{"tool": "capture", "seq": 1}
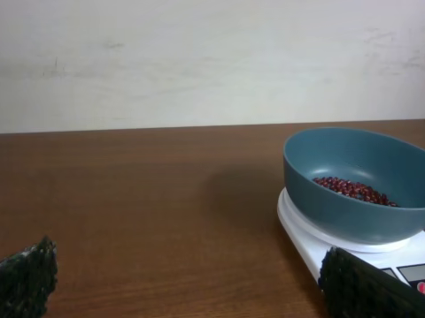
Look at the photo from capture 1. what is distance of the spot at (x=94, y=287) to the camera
Somewhere near 27.3 centimetres.
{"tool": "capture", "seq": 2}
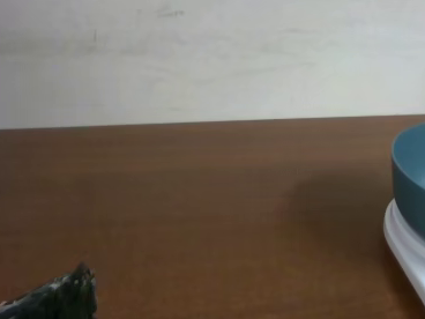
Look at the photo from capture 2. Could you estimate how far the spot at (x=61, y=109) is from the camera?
Depth: 62.6 centimetres.
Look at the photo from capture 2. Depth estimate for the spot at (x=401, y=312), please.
27.8 centimetres, roughly.
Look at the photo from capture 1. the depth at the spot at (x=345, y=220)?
About 27.5 centimetres from the camera.
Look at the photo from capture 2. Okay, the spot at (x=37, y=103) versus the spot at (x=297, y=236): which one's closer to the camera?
The spot at (x=297, y=236) is closest.
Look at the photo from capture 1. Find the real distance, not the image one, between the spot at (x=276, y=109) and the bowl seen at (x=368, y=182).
Straight line: 31.4 centimetres.
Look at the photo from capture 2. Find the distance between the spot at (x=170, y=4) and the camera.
It's about 54.9 centimetres away.
